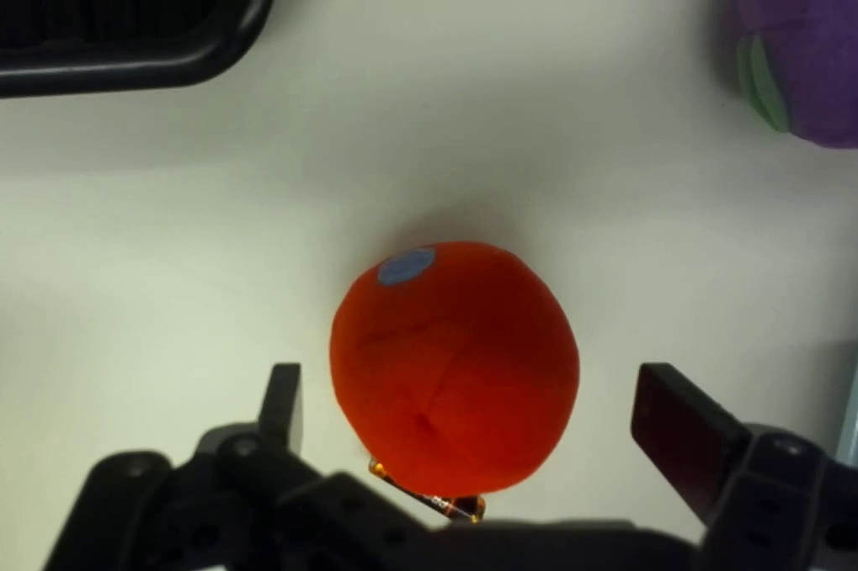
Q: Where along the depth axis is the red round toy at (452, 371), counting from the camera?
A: 167 mm
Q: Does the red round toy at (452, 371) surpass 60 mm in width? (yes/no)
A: yes
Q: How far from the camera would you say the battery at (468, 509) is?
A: 252 mm
